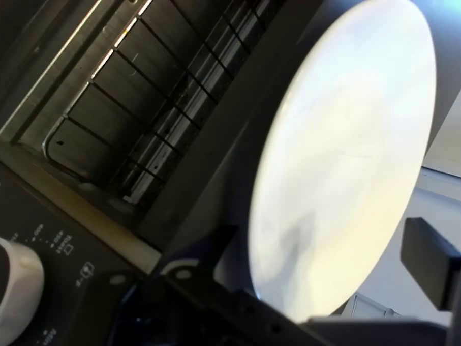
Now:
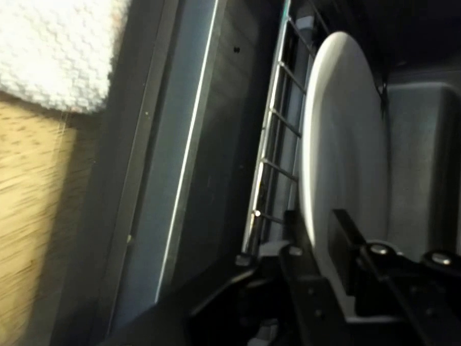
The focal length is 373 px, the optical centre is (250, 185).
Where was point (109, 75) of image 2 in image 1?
out of view
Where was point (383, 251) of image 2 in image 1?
on the gripper
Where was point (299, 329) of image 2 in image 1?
on the gripper
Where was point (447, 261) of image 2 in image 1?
on the gripper
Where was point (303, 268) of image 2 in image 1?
on the gripper
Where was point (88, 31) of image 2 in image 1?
out of view
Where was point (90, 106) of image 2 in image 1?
out of view
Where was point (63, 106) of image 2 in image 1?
out of view
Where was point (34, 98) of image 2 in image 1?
out of view
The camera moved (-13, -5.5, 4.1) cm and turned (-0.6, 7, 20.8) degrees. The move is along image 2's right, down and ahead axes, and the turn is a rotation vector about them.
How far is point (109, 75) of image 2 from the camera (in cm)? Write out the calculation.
Same point in image 1: out of view, so can't triangulate
Depth by eye ≈ 16.0 cm
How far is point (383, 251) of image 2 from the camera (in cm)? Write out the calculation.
Same point in image 1: it moves with the camera, so can't triangulate
Depth by eye ≈ 12.6 cm
